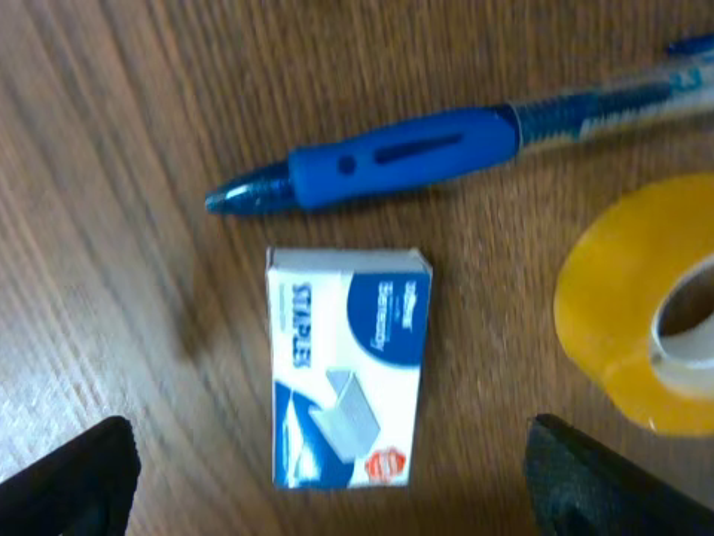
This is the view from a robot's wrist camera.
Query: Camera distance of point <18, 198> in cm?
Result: 9.2 centimeters
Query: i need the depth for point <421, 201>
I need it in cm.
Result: 10.2 centimeters
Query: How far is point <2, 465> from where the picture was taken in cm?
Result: 11.3 centimeters
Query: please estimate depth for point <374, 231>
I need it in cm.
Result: 10.4 centimeters
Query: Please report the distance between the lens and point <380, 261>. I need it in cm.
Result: 9.6 centimeters
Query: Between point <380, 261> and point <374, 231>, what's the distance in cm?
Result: 1.0 centimeters
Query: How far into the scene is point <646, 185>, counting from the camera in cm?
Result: 10.8 centimeters
